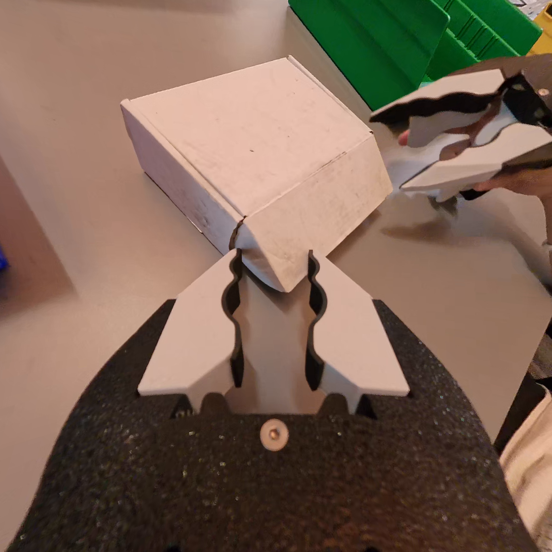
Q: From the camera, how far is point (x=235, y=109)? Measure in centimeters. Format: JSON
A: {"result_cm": 16.0}
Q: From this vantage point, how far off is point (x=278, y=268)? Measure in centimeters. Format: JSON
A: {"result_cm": 14.1}
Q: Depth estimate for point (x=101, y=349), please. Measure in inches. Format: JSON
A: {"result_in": 5.3}
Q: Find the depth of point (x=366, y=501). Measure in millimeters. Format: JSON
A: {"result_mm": 41}
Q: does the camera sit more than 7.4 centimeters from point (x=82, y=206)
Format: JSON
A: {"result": true}
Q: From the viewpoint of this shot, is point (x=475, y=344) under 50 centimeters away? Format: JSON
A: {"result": true}
